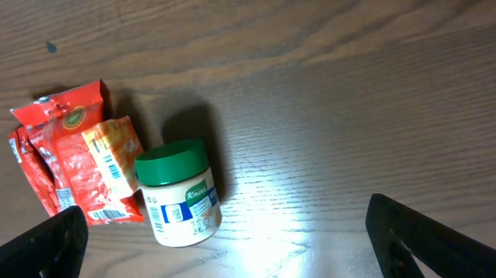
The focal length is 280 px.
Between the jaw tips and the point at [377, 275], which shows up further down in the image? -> the point at [377, 275]
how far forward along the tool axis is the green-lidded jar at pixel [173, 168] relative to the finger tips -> 0.123 m
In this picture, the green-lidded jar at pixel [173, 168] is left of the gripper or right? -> left
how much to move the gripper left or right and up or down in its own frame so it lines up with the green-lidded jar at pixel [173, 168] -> 0.039 m to the left / 0.060 m down
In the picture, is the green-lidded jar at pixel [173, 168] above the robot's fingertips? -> yes
